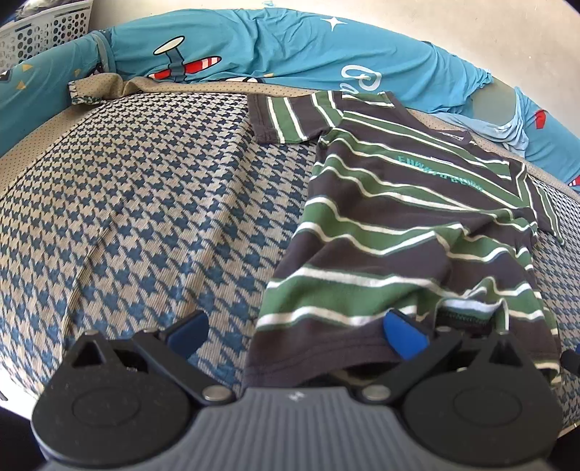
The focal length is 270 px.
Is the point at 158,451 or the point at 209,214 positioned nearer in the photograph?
the point at 158,451

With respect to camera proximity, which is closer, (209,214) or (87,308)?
(87,308)

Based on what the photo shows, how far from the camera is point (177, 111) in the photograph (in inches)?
14.06

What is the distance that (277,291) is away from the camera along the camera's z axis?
0.170m

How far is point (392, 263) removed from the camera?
0.681 ft

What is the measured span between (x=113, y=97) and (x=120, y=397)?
61.9 cm

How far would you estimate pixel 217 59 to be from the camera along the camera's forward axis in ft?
1.380

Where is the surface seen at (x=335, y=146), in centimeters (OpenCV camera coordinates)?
(4.7, -12.6, 31.0)

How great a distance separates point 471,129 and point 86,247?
65.5cm

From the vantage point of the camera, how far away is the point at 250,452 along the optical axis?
0.136ft

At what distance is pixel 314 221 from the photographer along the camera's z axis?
221 mm

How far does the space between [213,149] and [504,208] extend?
41.7 cm

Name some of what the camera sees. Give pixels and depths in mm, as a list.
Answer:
- shirt (398,232): 243 mm

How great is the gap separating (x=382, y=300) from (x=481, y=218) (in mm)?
193

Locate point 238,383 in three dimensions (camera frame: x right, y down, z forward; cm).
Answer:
(-3.5, 8.1, 14.7)

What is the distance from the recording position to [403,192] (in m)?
0.286

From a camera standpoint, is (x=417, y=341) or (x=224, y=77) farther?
(x=224, y=77)

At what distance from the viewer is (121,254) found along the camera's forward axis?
18.6cm
